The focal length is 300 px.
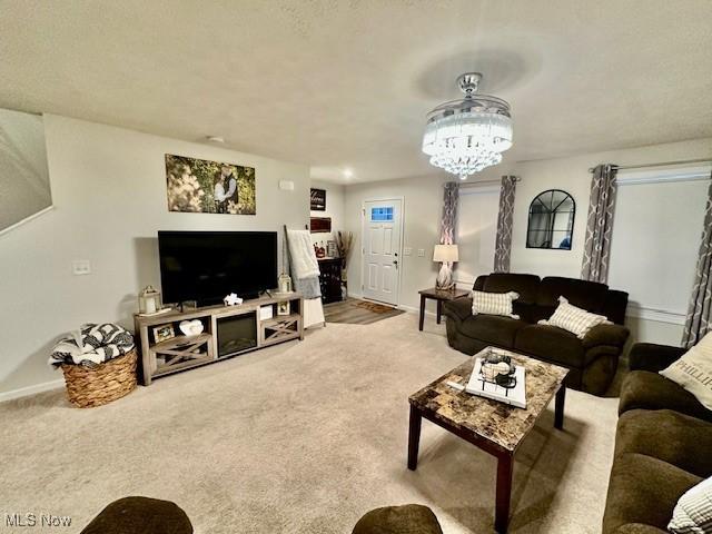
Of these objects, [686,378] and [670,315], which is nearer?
[686,378]

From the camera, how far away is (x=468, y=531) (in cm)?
146

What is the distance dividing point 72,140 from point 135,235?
3.06ft

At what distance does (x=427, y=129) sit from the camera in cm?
188

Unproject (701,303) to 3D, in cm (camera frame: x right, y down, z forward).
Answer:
(337, 35, 289)

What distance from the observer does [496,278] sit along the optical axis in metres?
3.87

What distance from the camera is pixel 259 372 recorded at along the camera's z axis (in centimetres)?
305

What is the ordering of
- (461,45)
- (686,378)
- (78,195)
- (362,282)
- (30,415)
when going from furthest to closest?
1. (362,282)
2. (78,195)
3. (30,415)
4. (686,378)
5. (461,45)

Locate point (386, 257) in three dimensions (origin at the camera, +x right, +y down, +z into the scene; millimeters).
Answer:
(602, -186, 5836)

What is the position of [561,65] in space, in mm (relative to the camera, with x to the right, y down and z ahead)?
(1169, -1150, 1688)

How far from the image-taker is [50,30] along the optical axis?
1451mm

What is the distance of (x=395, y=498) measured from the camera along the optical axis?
5.33 ft

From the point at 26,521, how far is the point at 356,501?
1656mm

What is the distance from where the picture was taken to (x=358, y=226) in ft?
20.5

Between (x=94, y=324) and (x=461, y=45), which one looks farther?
(x=94, y=324)

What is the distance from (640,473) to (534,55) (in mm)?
2058

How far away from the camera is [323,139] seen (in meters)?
3.17

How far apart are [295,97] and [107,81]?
1215mm

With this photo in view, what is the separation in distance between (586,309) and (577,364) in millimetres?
712

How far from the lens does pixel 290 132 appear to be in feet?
9.68

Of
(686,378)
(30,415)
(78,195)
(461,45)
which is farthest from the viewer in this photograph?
(78,195)

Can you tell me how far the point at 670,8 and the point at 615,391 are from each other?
2928 mm

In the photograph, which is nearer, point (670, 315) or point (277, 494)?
point (277, 494)
